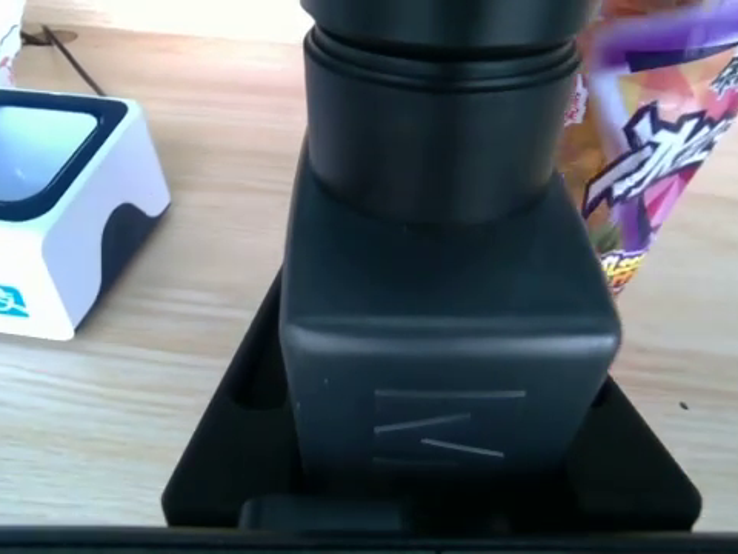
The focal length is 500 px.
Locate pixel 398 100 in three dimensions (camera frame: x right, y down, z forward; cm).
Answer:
(0.3, -1.9, 5.5)

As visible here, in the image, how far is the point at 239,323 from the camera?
9.33 inches

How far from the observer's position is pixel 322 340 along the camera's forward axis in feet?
0.180

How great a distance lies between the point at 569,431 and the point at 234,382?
0.050 meters

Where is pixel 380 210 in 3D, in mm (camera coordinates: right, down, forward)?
(1, -9, 64)

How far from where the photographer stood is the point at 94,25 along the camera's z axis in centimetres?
51.0

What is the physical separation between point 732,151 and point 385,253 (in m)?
0.415

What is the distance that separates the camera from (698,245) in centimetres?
29.3

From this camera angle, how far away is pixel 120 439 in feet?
0.639

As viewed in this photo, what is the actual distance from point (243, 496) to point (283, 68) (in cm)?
44.0

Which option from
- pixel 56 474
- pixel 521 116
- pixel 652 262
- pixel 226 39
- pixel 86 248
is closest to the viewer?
pixel 521 116

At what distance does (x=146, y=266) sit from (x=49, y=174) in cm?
6.4

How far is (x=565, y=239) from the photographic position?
64 mm

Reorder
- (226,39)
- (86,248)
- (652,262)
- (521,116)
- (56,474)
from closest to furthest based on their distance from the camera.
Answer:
(521,116) → (56,474) → (86,248) → (652,262) → (226,39)

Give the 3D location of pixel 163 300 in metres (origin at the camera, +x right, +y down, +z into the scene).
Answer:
(-0.101, 0.012, 0.245)

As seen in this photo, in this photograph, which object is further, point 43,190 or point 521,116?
point 43,190

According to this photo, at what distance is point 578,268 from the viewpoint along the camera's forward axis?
61 millimetres

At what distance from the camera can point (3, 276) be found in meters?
0.198

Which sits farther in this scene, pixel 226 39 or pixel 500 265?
pixel 226 39

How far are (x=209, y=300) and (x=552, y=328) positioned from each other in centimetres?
21.5

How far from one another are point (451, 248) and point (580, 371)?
0.021 metres

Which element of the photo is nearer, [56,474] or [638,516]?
[638,516]

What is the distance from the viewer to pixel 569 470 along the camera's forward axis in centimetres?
7.1
